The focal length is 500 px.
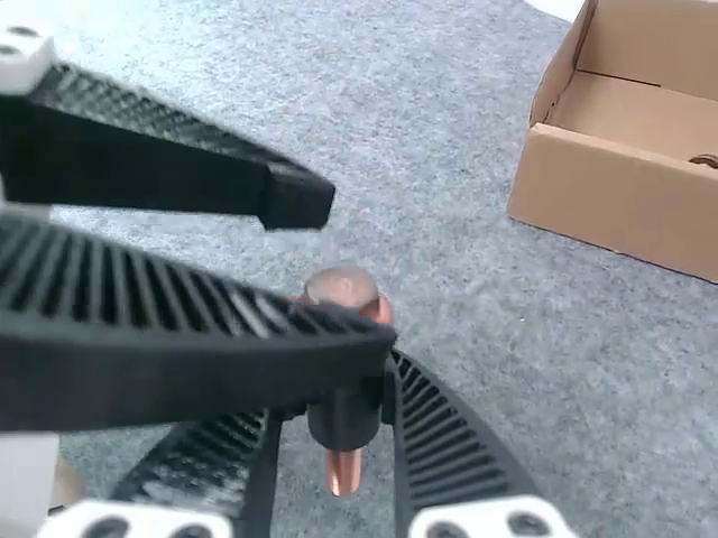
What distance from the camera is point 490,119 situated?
0.38 m

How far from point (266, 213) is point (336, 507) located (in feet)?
0.50

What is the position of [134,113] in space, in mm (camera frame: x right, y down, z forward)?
(-48, -31, 103)

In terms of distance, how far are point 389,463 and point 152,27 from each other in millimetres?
443

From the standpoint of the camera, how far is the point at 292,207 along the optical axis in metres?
0.11

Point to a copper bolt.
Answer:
(342, 289)

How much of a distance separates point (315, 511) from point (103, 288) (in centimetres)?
17.3

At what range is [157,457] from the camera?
8.7 cm

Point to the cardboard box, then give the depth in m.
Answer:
(617, 191), 0.268 m

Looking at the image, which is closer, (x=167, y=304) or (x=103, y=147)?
(x=167, y=304)

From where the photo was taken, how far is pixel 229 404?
7.7 cm

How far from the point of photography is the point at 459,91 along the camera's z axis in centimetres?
39.7

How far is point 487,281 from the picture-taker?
0.29 metres

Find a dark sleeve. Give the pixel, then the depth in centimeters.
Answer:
(347, 421), 12.5 centimeters

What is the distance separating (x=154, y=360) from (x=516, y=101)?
377mm

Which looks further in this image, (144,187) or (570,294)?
(570,294)

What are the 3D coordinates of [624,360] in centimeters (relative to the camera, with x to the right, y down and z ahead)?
(12.8, 4.6, 25.6)

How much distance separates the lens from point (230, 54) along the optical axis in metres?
0.43

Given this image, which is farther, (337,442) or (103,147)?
(337,442)

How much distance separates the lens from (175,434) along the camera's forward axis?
0.09 metres
